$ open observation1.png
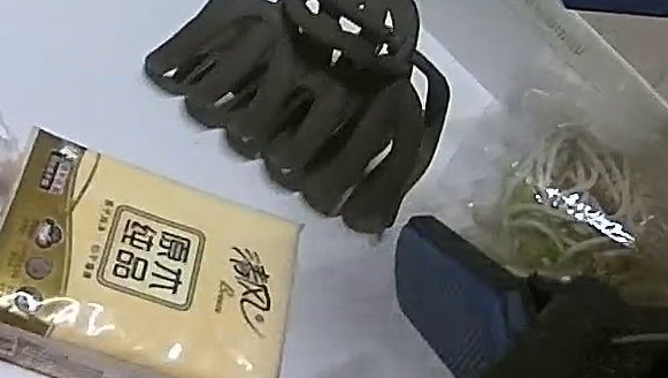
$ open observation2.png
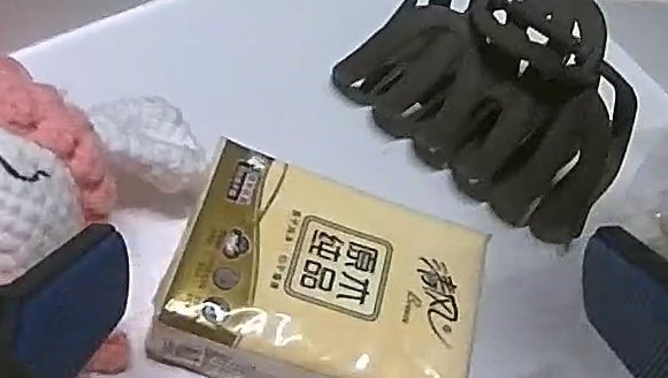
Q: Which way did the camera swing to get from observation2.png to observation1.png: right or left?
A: Right
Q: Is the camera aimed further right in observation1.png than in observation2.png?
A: Yes
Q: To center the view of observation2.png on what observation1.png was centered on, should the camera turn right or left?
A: Right
